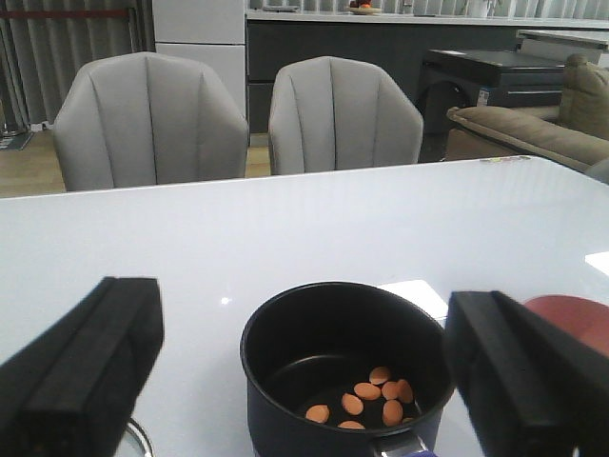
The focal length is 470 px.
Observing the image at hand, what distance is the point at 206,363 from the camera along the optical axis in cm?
46.3

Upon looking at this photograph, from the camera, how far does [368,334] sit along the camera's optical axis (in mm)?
451

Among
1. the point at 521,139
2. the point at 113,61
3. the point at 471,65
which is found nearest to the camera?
the point at 113,61

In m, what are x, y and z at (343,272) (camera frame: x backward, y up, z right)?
(-0.629, -0.088, 0.052)

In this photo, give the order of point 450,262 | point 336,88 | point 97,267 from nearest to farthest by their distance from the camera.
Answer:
point 97,267
point 450,262
point 336,88

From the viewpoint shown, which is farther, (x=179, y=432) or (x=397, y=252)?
(x=397, y=252)

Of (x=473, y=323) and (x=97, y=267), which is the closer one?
(x=473, y=323)

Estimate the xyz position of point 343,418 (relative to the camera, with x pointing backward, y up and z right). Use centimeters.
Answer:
(-40.6, -18.3, 3.3)

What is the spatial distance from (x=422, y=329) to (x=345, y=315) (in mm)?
77

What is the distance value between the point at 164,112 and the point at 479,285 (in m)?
0.99

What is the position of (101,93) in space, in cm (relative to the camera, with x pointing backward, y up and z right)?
(-121.6, 29.3, -52.7)

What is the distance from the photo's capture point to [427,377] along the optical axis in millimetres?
402

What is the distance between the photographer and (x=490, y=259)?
0.68 meters

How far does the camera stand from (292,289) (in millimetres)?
435

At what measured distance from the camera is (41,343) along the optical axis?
0.08 m

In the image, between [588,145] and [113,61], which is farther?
[588,145]

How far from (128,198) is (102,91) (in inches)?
21.28

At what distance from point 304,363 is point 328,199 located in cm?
41.9

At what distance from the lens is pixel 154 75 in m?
1.29

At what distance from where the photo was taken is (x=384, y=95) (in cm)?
139.6

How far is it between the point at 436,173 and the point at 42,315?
2.494 feet

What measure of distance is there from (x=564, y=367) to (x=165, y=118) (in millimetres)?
1325

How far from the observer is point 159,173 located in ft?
4.39
